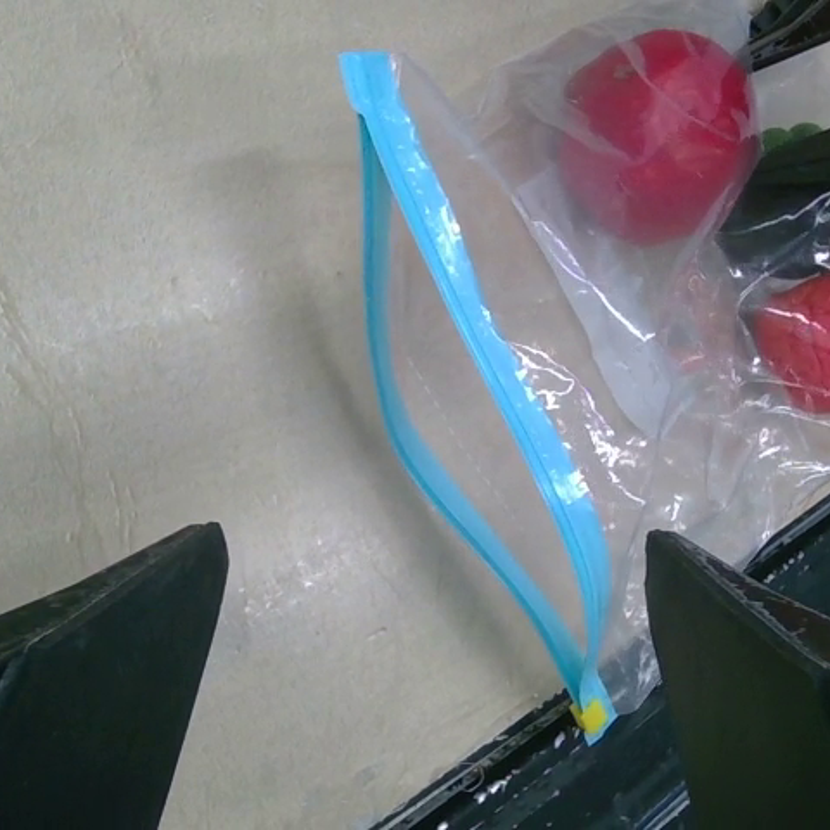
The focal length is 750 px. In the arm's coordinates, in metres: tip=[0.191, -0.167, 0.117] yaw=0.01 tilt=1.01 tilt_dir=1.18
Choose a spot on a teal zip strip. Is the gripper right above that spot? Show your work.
Teal zip strip: pixel (391, 139)
Going straight down, the gripper lands at: (268, 508)
Offset right in the picture: about 0.009 m
Offset up in the picture: about 0.099 m
Picture right, in the arm's axes = (cos(yaw), sin(yaw)) = (cos(0.01), sin(0.01)) = (1.000, 0.010)
Picture up, in the arm's axes = (-sin(yaw), cos(yaw)) = (-0.010, 1.000)
Move = offset right * picture right + offset up * picture up = 0.009 * (1.000, 0.010) + 0.099 * (-0.010, 1.000) = (0.008, 0.099) m
New position = tip + move = (0.191, -0.167) + (0.008, 0.099) = (0.199, -0.068) m
Length of the move = sqrt(0.008^2 + 0.099^2) = 0.099 m
Lined up (within 0.02 m)? 0.099 >= 0.02, so no
